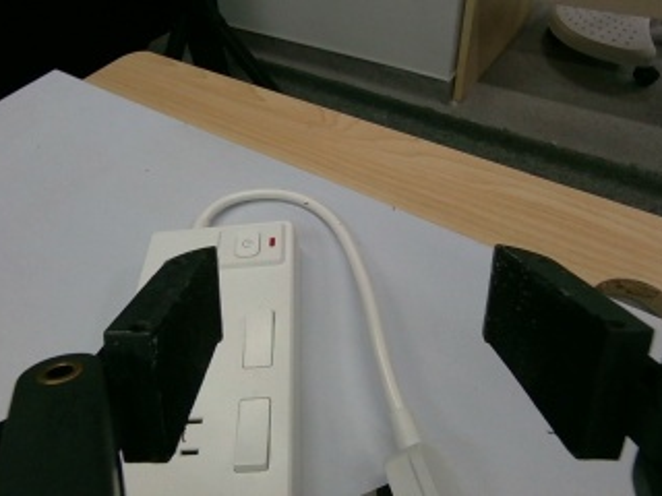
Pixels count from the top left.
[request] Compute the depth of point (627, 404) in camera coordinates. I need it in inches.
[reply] 2.8 in from the camera.
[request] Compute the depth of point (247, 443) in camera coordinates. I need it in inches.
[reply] 7.2 in from the camera.
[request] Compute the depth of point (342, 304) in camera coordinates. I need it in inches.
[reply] 9.9 in from the camera.
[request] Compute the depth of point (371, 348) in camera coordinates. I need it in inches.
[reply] 9.1 in from the camera.
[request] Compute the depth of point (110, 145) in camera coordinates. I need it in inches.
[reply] 14.5 in from the camera.
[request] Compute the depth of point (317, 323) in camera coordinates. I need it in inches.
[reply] 9.6 in from the camera.
